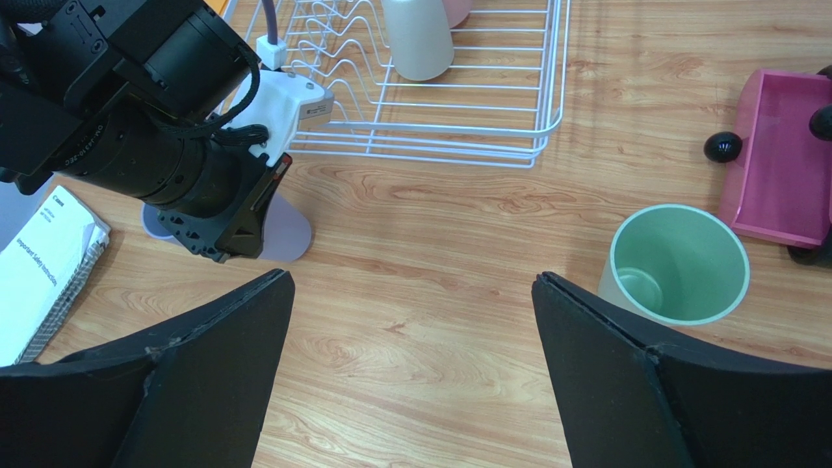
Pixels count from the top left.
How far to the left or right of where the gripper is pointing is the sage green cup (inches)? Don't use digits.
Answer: Right by nine inches
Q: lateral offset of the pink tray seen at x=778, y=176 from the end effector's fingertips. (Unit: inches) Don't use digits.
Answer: Right by fourteen inches
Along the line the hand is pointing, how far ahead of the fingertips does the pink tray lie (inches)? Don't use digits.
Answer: Nine inches
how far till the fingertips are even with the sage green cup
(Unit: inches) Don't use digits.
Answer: Five inches
